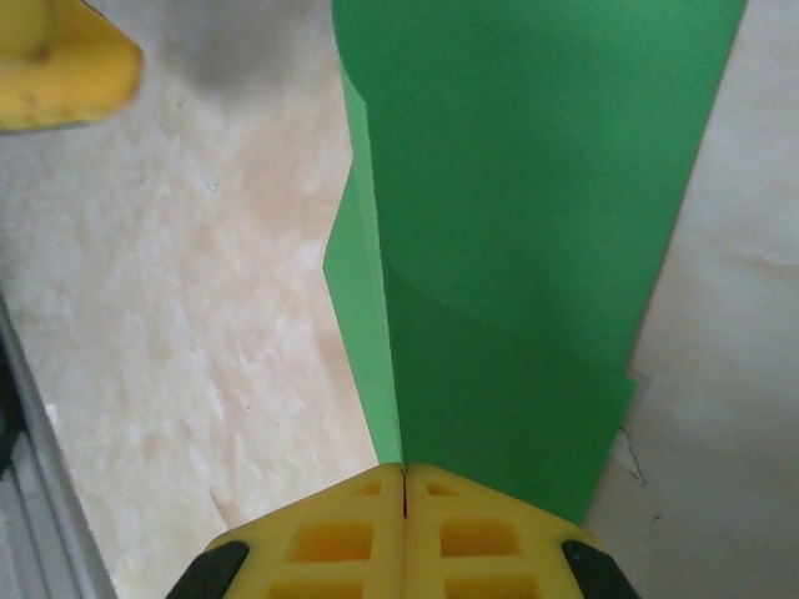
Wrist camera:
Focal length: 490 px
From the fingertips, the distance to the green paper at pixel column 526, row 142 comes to 0.08 meters.
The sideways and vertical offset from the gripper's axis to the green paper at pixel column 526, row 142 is 0.03 meters to the right and 0.06 meters up.
